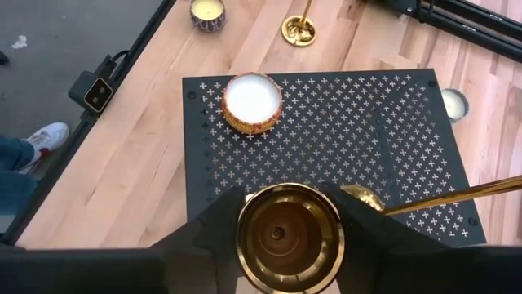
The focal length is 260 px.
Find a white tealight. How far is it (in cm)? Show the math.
Location: (453, 99)
Edges: (449, 89), (459, 118)
Span in pixels = √((459 − 449)² + (118 − 89)²) = 31 px
Physical span ≈ 5.5 cm
Depth = focal length × physical span ÷ span in pixels = 260 × 5.5 ÷ 31 = 46.1 cm
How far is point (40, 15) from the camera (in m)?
1.35
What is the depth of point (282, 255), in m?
0.09
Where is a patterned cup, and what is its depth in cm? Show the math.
Location: (210, 15)
Edges: (191, 16), (224, 16)
Span in pixels = 224 − 191 = 33 px
Physical span ≈ 5.7 cm
Depth = focal length × physical span ÷ span in pixels = 260 × 5.7 ÷ 33 = 44.9 cm
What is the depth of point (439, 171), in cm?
30.5
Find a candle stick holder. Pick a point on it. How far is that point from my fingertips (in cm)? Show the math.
Where the fingertips would meet: at (284, 194), depth ≈ 10.9 cm
Candle stick holder: at (298, 28), depth ≈ 49.2 cm
Ahead = object depth − fingertip depth = 49.2 − 10.9 = 38.3 cm
Right of the fingertips ≈ 6.3 cm
Down from the fingertips ≈ -24.5 cm
Distance = √(ahead² + right² + down²) = √(38.3² + 6.3² + (-24.5)²) = 45.9 cm
